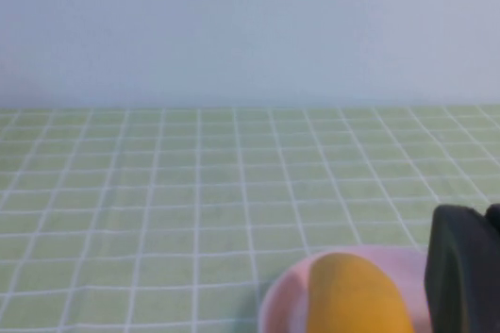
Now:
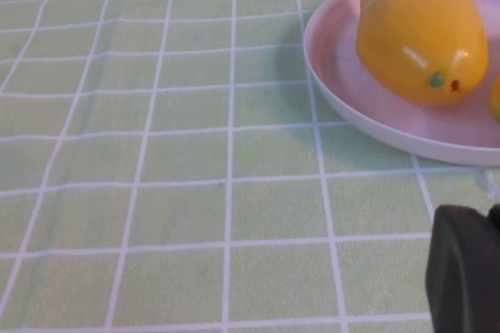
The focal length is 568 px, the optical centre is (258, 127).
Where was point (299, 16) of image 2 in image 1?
[255, 287]
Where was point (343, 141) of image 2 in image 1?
out of view
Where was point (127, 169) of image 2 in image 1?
out of view
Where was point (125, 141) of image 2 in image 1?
out of view
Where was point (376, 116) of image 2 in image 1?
out of view
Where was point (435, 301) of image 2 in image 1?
on the gripper
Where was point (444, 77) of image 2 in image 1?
out of view
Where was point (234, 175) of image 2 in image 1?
out of view
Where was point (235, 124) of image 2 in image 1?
out of view
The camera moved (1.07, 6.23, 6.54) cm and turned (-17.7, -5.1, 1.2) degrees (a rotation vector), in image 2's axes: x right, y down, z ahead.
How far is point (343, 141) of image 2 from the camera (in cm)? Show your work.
In image 1: out of view, so can't triangulate
Estimated depth: about 31.4 cm
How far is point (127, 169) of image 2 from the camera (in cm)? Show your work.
In image 1: out of view, so can't triangulate
Estimated depth: about 30.9 cm
